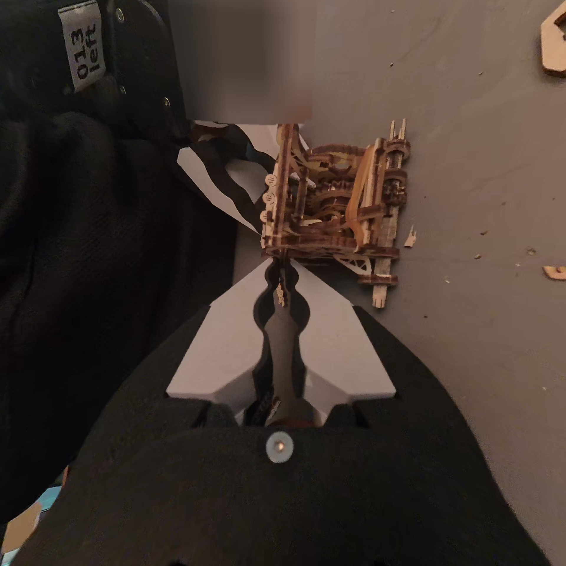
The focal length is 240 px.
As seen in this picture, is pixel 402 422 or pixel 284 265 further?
pixel 284 265

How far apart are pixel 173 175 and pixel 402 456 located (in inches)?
10.10

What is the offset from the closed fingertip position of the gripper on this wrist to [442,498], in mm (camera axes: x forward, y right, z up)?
(-110, 28, -54)

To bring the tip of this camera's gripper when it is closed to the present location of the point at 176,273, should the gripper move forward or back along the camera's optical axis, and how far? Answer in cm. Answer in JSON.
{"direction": "forward", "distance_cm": 6.5}

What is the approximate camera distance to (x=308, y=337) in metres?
0.08

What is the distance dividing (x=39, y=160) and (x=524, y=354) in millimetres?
267

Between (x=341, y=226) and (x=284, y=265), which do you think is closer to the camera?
(x=341, y=226)

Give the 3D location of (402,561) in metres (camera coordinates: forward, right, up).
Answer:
(0.037, 0.018, -0.043)

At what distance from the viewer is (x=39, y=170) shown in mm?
153

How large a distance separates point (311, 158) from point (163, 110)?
0.12m

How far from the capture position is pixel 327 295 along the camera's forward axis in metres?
0.10

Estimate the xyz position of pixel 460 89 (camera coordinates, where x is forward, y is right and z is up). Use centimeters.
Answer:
(10.3, 7.7, 8.4)

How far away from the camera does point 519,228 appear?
81 mm

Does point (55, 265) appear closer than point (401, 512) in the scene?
No

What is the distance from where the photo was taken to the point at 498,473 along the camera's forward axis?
0.08 m

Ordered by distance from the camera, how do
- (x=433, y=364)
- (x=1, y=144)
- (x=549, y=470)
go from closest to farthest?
(x=549, y=470), (x=433, y=364), (x=1, y=144)

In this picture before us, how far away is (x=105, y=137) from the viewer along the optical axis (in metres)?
0.19

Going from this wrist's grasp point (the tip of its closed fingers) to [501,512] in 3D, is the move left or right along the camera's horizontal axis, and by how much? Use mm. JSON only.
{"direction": "right", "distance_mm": 40}

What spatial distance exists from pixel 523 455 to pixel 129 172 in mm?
274

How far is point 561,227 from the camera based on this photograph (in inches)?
2.91

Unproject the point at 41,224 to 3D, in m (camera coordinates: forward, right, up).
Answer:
(0.153, -0.155, 0.038)

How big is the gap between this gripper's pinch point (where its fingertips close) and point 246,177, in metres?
0.09

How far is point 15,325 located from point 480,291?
0.23 meters

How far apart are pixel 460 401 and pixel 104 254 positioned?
0.22 metres

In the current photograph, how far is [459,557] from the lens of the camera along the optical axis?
1.45 inches

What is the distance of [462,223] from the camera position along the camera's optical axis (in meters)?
0.10

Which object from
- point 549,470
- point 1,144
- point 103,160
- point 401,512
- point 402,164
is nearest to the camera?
point 401,512
